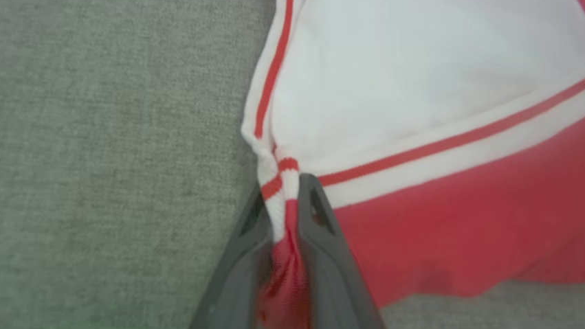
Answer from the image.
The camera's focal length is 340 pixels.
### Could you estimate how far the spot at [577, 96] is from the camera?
~15.3 cm

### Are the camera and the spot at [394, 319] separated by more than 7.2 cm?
Yes

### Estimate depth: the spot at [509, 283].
~11.5 cm

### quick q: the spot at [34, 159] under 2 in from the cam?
No

